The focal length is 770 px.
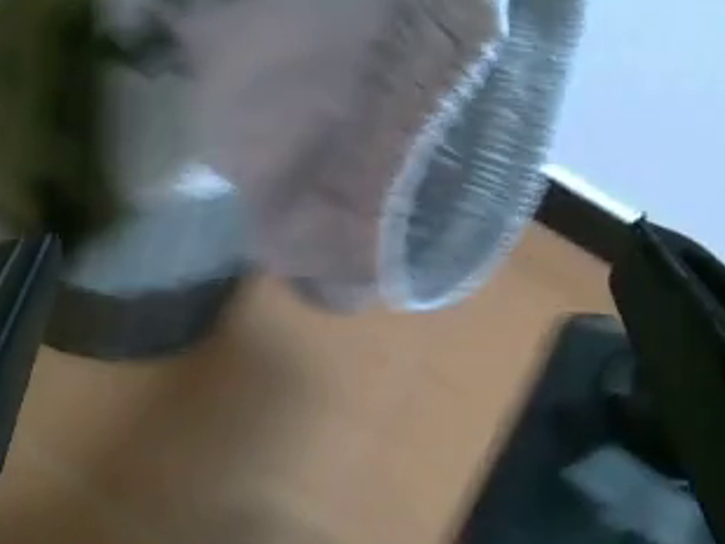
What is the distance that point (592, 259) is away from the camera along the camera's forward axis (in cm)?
141.5

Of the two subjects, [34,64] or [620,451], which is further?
[34,64]

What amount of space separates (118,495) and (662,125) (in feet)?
3.294

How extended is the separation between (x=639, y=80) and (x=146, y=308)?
853 millimetres

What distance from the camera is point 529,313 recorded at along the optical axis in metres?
1.282

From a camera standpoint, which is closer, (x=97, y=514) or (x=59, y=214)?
(x=59, y=214)

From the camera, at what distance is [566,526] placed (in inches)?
15.85

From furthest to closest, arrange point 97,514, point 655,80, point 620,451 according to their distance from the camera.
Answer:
point 655,80 > point 97,514 > point 620,451

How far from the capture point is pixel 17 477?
2.638 ft

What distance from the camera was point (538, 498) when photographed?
40.6 centimetres

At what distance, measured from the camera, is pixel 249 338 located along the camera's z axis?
3.367ft

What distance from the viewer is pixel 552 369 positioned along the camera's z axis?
18.03 inches

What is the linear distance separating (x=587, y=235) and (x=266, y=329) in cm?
66.3

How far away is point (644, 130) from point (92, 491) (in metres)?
1.010

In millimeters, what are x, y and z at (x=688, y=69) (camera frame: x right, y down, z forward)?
(486, -307, 1222)

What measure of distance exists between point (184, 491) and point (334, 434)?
0.214 metres

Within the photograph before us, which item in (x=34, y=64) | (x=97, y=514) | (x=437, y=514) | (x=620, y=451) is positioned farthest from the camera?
(x=437, y=514)

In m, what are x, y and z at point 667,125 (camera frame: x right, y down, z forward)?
(0.480, -0.234, 1.286)

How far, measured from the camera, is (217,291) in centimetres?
94.3

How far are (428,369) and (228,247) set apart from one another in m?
0.403

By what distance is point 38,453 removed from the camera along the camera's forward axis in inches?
32.75

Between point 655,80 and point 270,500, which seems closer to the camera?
point 270,500

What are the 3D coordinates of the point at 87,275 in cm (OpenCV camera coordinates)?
(-29.4, 0.3, 79.6)
